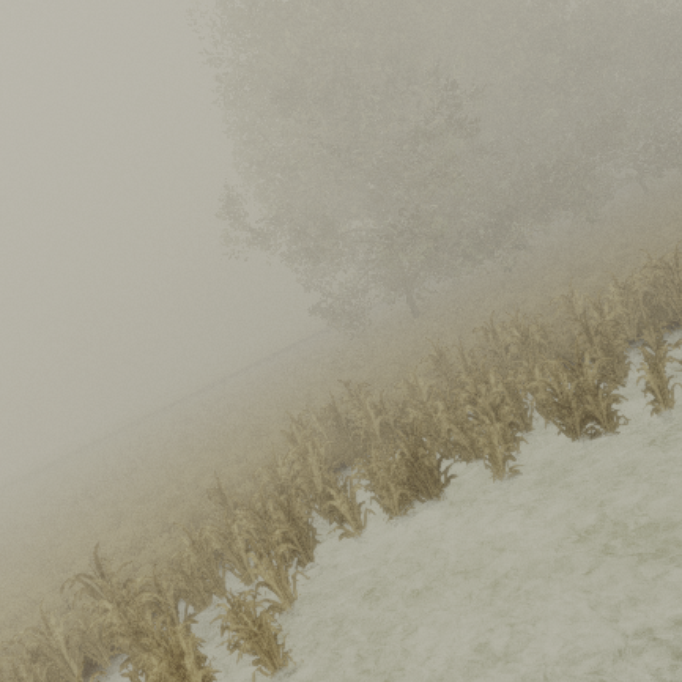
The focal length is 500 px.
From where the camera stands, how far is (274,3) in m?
21.0

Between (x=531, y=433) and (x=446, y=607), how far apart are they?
14.8 feet

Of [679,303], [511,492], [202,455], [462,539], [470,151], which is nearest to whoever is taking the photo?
[462,539]

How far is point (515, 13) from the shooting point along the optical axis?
2762 centimetres

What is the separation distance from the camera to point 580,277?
19588 mm

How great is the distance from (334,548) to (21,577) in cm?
1109

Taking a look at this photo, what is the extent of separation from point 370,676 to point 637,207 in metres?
32.3

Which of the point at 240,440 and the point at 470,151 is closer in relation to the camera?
the point at 240,440

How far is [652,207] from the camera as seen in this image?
2967cm

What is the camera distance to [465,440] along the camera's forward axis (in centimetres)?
989

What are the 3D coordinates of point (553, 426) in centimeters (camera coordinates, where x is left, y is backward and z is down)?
(-439, -1056, 184)

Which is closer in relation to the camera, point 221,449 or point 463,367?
point 463,367

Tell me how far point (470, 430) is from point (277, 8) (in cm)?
1861

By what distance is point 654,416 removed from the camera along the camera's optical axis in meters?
9.57

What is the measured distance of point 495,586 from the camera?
7.16 m

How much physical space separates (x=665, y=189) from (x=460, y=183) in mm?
20143

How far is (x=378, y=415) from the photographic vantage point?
40.1 ft

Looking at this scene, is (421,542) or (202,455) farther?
(202,455)

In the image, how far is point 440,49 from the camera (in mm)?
28086

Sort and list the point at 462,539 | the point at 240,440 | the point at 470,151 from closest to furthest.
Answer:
the point at 462,539 → the point at 240,440 → the point at 470,151

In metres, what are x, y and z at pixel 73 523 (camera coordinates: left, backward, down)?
(9.53, -16.80, 6.54)
